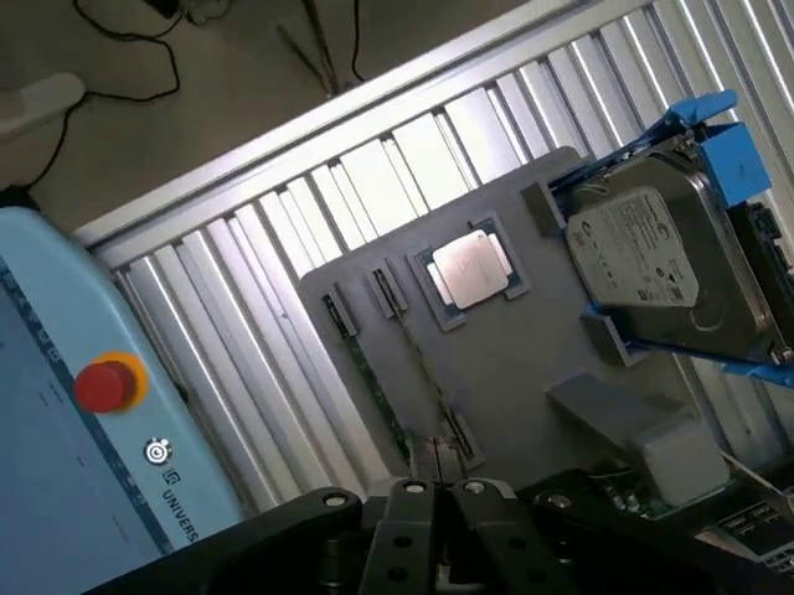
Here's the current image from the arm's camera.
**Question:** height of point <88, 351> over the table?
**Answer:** 4.3 cm

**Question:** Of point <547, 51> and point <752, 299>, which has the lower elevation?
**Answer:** Point <547, 51>

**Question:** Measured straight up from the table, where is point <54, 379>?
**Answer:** 3.8 cm

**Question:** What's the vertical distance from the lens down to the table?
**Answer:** 33.6 cm

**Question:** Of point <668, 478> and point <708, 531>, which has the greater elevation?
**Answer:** Point <668, 478>

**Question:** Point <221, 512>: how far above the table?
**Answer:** 4.0 cm

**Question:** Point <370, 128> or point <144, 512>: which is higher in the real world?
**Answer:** Point <144, 512>

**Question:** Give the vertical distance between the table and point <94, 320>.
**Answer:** 4.2 cm

